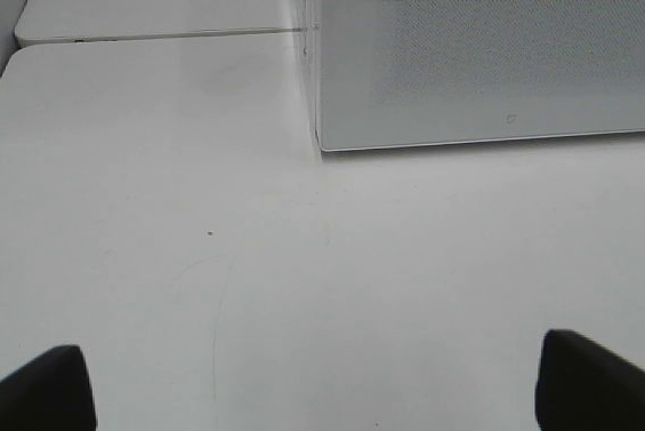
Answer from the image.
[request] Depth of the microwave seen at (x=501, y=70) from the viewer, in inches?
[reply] approximately 19.2 inches
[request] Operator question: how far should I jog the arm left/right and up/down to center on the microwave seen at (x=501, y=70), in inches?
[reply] right by 6.5 inches; up by 1.7 inches
